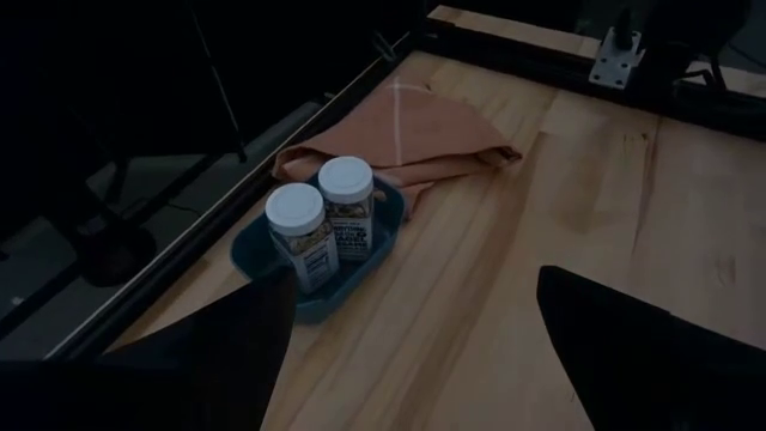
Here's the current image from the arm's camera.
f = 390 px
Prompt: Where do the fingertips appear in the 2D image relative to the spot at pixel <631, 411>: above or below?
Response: above

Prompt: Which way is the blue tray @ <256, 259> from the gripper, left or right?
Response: left

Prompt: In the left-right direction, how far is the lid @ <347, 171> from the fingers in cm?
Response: left 4.2

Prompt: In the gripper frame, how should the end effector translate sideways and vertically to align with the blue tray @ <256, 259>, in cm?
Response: left 13.3, down 10.6

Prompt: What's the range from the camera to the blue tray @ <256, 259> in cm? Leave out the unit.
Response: 36.7

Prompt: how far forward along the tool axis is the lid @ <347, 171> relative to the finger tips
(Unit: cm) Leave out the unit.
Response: 22.1

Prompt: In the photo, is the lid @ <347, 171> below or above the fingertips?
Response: above

